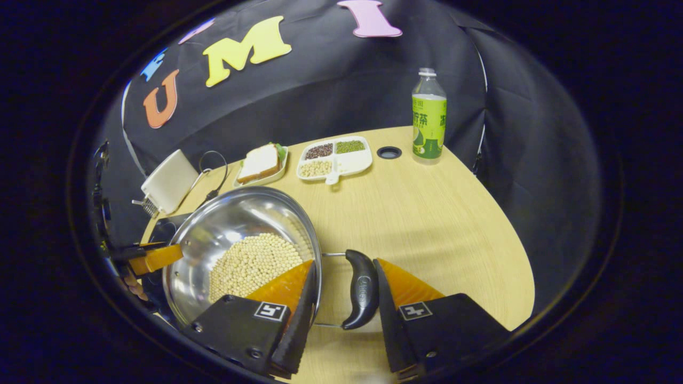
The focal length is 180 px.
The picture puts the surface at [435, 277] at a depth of 16 cm.
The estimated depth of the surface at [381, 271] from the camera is 12 cm.
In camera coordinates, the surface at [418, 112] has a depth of 24 cm.
